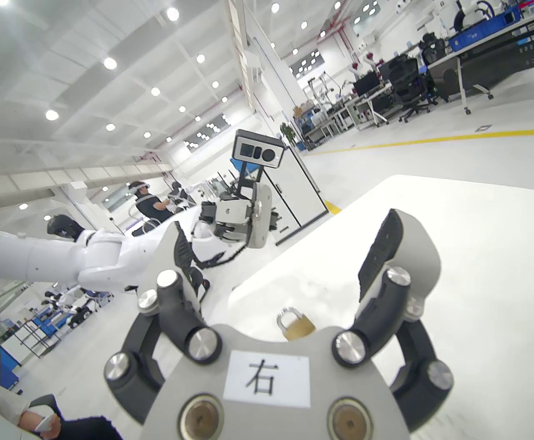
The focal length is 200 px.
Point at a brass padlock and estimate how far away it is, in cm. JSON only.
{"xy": [301, 327], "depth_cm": 30.6}
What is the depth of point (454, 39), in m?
1.973
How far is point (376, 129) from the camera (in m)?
4.252
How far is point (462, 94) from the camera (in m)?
2.230
